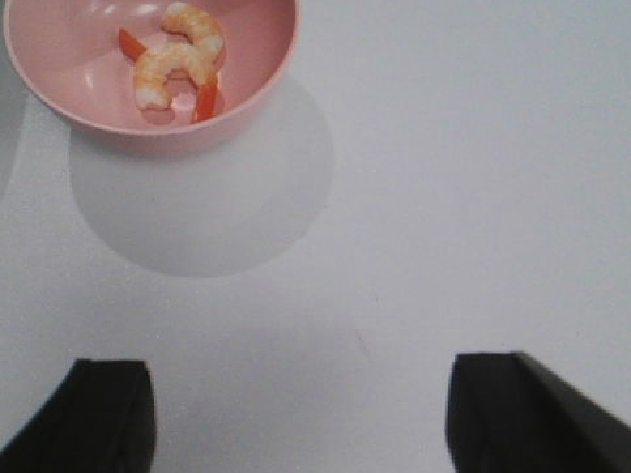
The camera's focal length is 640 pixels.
How far from the camera would you say the shrimp at x=178, y=56 is?
[A] 332 mm [B] 79 mm [C] 162 mm [D] 680 mm
Answer: [A] 332 mm
Work out how far the spot at pixel x=582, y=81 is from the camera's viewpoint.
[A] 786 mm [B] 378 mm
Answer: [B] 378 mm
Does the pink bowl at x=85, y=103 lie beyond 400 mm of the camera?
[A] Yes [B] No
Answer: [B] No
Can you tell if the spot at pixel x=46, y=163 is more than 200 mm away from the camera?
[A] Yes [B] No
Answer: [A] Yes
What's the depth of the spot at pixel x=51, y=200 in this frame?
[A] 318 mm [B] 494 mm
Answer: [A] 318 mm
Need to know if the spot at pixel x=182, y=267 is further from the camera than the spot at pixel x=131, y=438.
[A] No [B] Yes
Answer: [B] Yes
distance camera the spot at pixel x=244, y=362
[A] 139 mm [B] 297 mm
Answer: [B] 297 mm
